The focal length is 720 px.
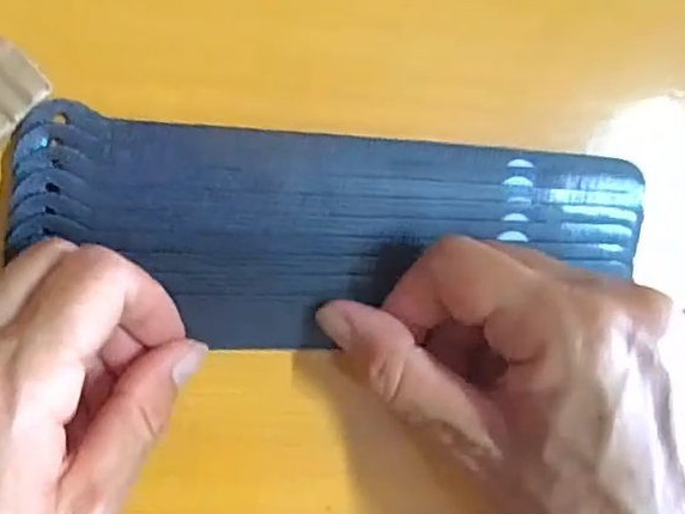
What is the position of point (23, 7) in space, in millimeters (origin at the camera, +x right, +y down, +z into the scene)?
(-100, -78, 221)

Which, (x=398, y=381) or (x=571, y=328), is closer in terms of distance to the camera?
(x=571, y=328)

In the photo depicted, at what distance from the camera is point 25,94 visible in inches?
8.26

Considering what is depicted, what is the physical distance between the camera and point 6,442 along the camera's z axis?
0.151m

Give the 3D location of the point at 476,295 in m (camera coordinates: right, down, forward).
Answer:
(0.036, 0.011, 0.207)

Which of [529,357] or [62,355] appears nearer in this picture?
[62,355]

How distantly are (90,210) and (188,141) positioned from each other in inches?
1.53

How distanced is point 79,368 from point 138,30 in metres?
0.118

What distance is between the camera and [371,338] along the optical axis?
0.218m

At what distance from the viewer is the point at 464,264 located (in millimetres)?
210

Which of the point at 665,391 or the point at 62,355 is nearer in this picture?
the point at 62,355

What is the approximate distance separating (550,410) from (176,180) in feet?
0.431

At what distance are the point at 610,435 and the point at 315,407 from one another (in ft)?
0.298

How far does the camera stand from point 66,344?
166 mm

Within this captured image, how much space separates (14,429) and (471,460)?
4.88 inches

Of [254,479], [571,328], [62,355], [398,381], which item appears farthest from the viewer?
[254,479]

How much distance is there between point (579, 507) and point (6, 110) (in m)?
0.195

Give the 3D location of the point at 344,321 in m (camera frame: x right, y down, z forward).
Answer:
(0.000, 0.020, 0.223)

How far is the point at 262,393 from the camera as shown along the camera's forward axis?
0.235 metres

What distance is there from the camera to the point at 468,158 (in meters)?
0.246

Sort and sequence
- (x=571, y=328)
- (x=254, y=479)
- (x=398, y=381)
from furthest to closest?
1. (x=254, y=479)
2. (x=398, y=381)
3. (x=571, y=328)

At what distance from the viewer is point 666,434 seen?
19.5 centimetres

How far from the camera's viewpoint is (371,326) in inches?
8.67
